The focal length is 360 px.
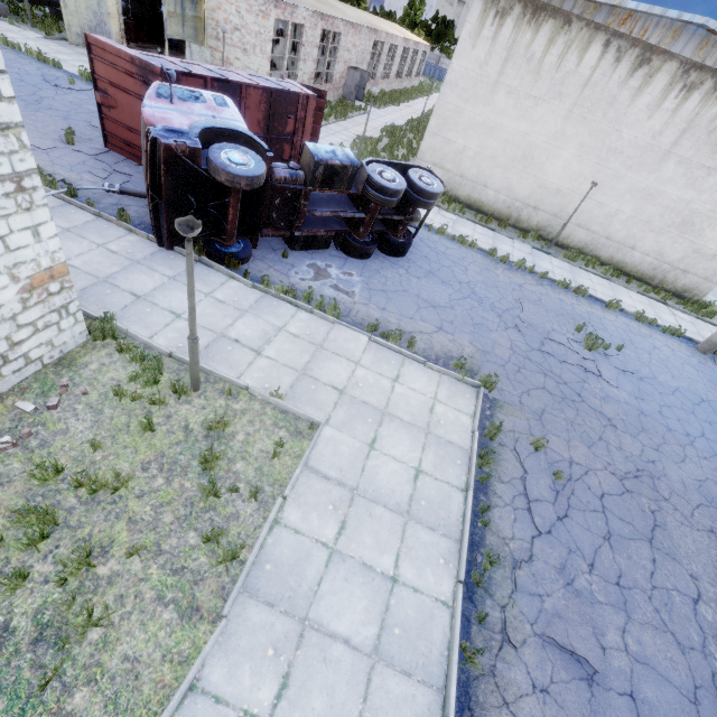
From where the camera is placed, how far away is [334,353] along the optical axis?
8547 millimetres

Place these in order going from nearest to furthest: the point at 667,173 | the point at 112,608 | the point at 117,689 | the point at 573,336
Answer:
the point at 117,689 < the point at 112,608 < the point at 573,336 < the point at 667,173

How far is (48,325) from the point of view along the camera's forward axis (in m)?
5.97

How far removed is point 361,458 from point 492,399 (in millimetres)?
4100

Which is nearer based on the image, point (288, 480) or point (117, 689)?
point (117, 689)

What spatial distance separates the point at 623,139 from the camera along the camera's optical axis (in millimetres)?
15742

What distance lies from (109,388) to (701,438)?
1501 cm

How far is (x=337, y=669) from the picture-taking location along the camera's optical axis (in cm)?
453

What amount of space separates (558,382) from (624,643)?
20.3ft

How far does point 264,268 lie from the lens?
10188mm

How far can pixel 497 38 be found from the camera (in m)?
15.1

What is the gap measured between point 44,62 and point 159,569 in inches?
930

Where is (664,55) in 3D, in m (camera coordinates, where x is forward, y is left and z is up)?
(13.91, -11.89, 11.76)

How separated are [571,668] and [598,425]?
5.98m

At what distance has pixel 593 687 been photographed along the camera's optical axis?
5188 millimetres

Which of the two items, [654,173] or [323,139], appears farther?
[323,139]

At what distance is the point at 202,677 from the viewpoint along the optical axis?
13.6 ft

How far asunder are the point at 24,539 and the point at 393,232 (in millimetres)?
11879

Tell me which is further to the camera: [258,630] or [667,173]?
[667,173]

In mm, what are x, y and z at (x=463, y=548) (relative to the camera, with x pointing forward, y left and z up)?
(5949, -1738, -3151)

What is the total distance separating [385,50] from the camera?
36.2 m

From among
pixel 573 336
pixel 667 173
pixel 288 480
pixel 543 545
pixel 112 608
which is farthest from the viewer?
pixel 667 173

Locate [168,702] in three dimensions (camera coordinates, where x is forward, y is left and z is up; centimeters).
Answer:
(393, 208, -378)
